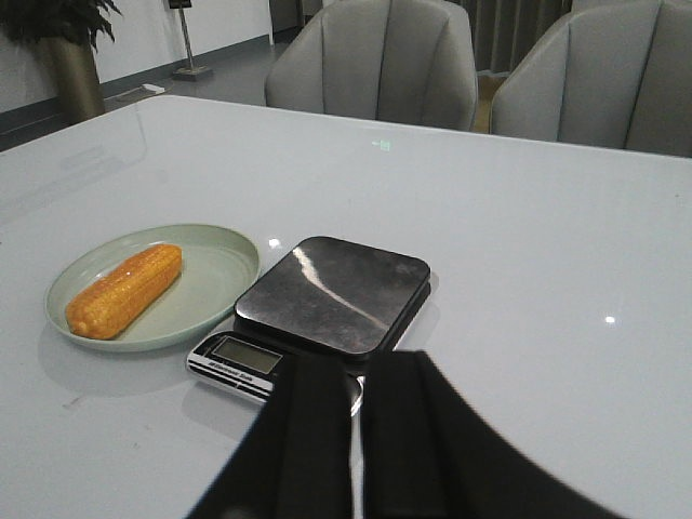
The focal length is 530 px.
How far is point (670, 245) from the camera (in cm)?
56.6
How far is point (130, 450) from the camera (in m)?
0.375
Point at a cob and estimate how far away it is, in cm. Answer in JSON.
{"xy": [104, 308], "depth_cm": 45.3}
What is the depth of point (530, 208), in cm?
65.4
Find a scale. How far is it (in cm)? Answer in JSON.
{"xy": [340, 297], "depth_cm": 44.9}
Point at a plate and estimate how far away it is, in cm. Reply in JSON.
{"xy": [220, 258], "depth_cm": 56.9}
